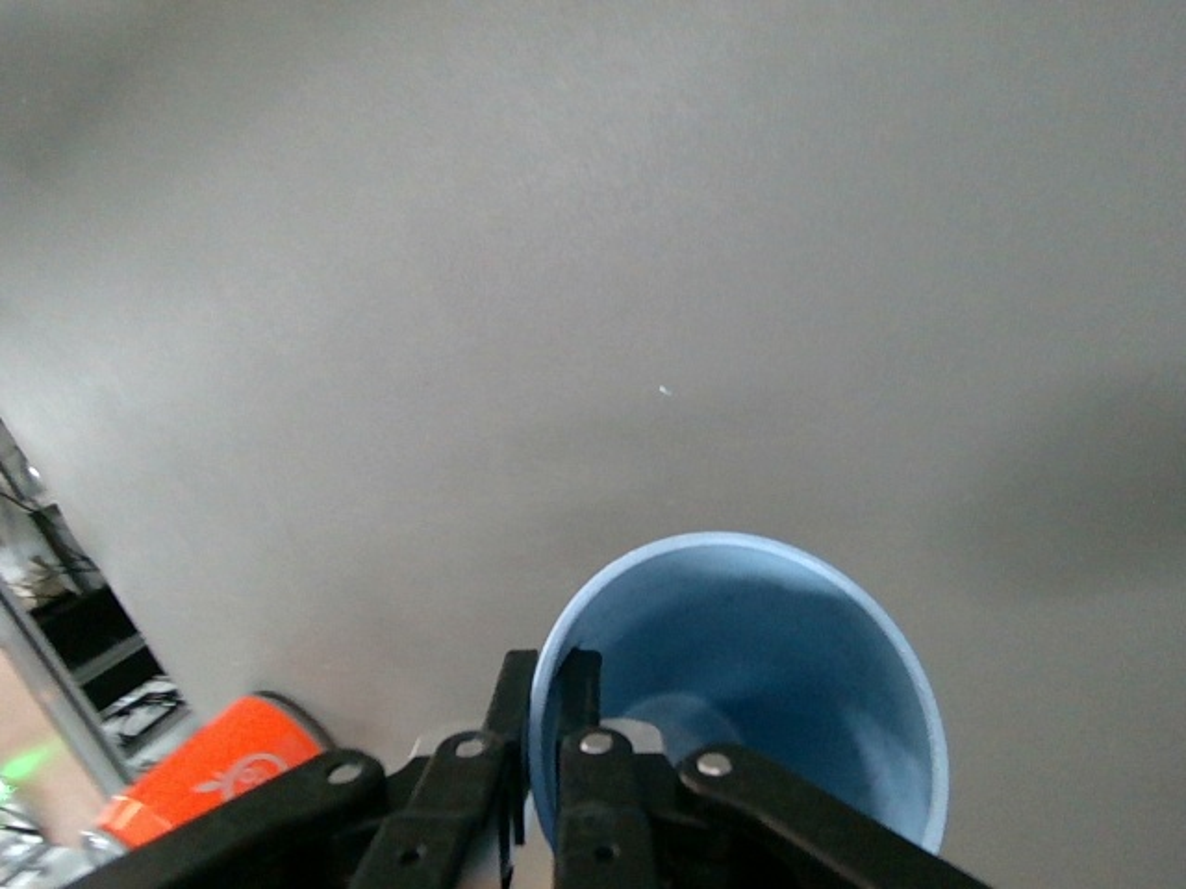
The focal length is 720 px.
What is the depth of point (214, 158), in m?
0.539
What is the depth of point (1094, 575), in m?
0.361
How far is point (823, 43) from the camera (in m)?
0.324
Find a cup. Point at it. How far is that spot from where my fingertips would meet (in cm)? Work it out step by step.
Where the fingertips would meet: at (553, 723), depth ≈ 16.4 cm
Cup: at (731, 638), depth ≈ 19.0 cm
Forward = object depth − fingertip depth = 19.0 − 16.4 = 2.6 cm
Right of the fingertips ≈ 4.5 cm
Down from the fingertips ≈ -1.3 cm
Total distance = √(forward² + right² + down²) = √(2.6² + 4.5² + (-1.3)²) = 5.4 cm
